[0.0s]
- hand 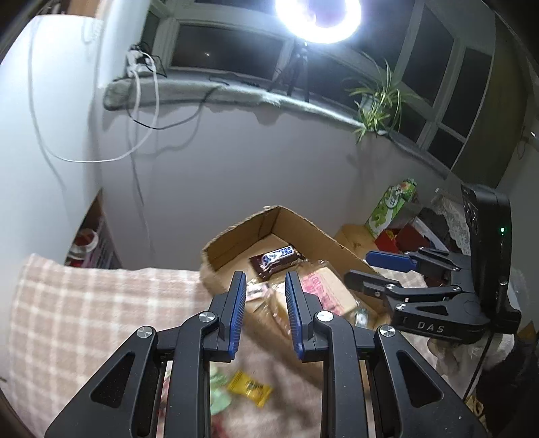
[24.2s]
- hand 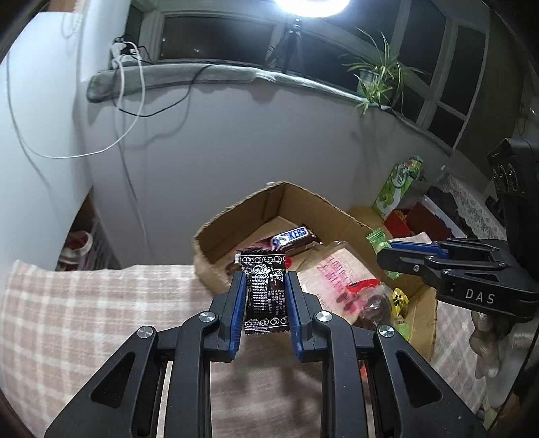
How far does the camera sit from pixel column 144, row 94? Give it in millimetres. 341 mm.
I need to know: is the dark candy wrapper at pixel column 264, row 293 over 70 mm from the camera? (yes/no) Yes.
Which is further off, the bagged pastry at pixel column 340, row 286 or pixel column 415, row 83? Pixel column 415, row 83.
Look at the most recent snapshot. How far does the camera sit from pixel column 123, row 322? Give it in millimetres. 153 mm.
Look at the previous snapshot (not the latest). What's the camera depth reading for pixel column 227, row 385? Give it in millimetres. 170 mm.
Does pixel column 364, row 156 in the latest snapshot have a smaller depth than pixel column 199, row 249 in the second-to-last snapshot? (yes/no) Yes.
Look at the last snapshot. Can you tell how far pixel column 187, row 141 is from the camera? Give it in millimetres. 478 mm.
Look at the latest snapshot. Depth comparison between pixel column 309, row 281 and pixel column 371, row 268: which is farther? Pixel column 371, row 268.
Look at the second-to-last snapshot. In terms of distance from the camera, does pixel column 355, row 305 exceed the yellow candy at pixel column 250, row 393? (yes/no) Yes.
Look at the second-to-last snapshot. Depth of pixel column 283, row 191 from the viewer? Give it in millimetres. 690 mm.
